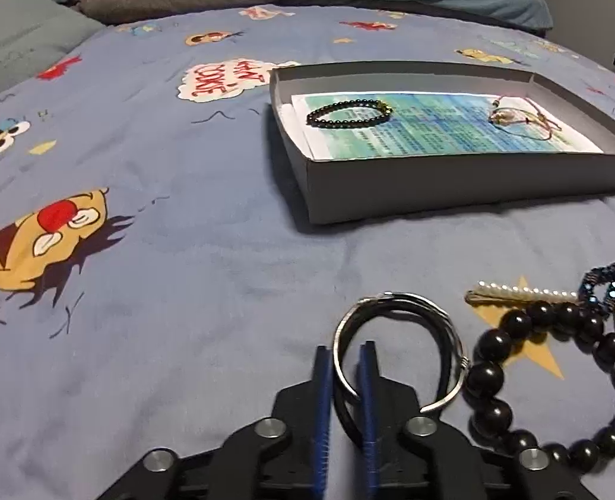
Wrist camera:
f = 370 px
Prompt: Report the depth value at the pearl clip seen at (519, 293). In inches, please. Use a full sentence.
Response: Measured from the camera, the pearl clip seen at (519, 293) is 5.4 inches away.

Prompt: What is the distance between the camera and the blue cartoon bedsheet seen at (168, 261), in inches? Use a full sentence.
Response: The blue cartoon bedsheet seen at (168, 261) is at a depth of 6.2 inches.

Prompt: quick check: the spot at (465, 20) or the grey shallow box seen at (477, 171) closer to cam? Use a full sentence.
Response: Of the spot at (465, 20) and the grey shallow box seen at (477, 171), the lower depth value goes to the grey shallow box seen at (477, 171).

Prompt: Checking: how far is the spot at (383, 167) from the grey shallow box seen at (477, 171), in inches? Use a full sentence.
Response: The grey shallow box seen at (477, 171) lies at a distance from the spot at (383, 167) of about 2.1 inches.

Prompt: which of the spot at (330, 197) and the spot at (190, 416) does the camera see from farther away
Use a full sentence.
Response: For the spot at (330, 197) versus the spot at (190, 416), the deeper object is the spot at (330, 197).

